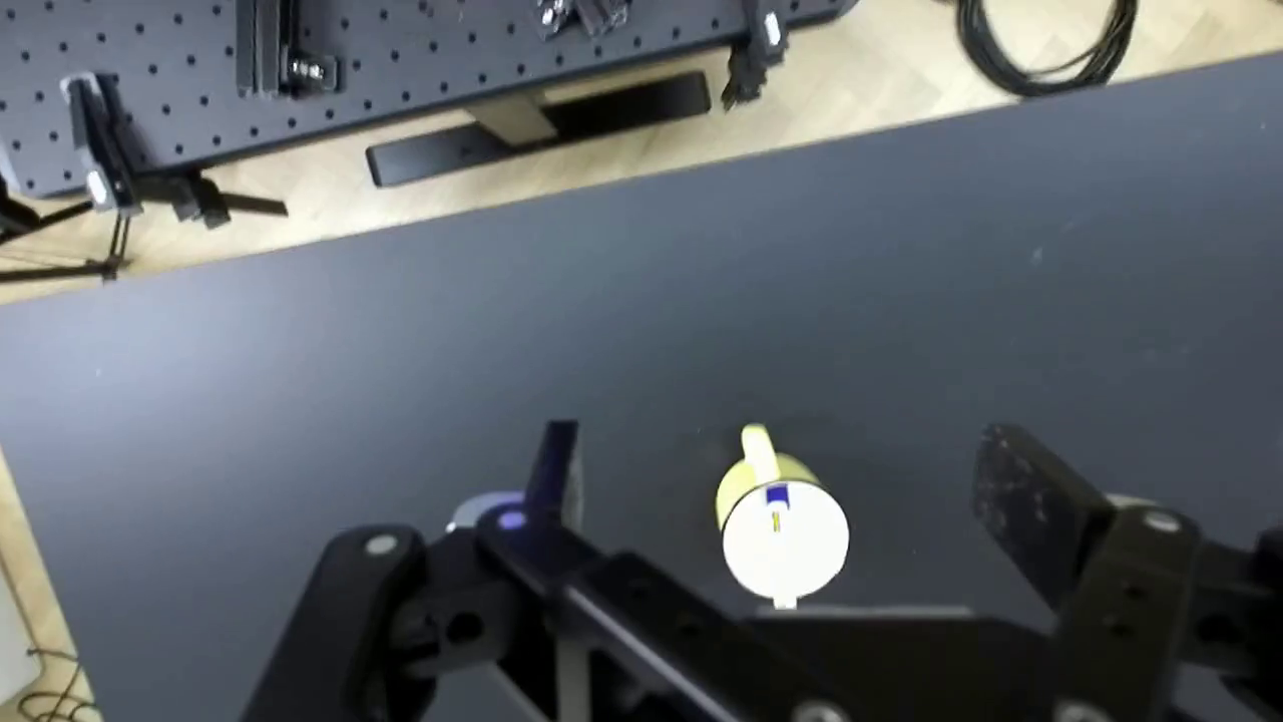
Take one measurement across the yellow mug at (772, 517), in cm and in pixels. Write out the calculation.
Real size ≈ 9.4 cm
Edges: (727, 564), (814, 476)
Apparent size = √((814 − 727)² + (564 − 476)²) = 124 px
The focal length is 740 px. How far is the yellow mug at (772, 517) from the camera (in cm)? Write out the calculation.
Distance = focal length × real size / apparent size = 740 × 9.4 / 124 = 56.1 cm
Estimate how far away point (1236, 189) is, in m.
0.586
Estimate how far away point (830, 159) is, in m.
0.580
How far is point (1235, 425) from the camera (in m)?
0.621
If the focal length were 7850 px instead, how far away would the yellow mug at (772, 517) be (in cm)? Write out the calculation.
Distance = focal length × real size / apparent size = 7850 × 9.4 / 124 = 595.1 cm
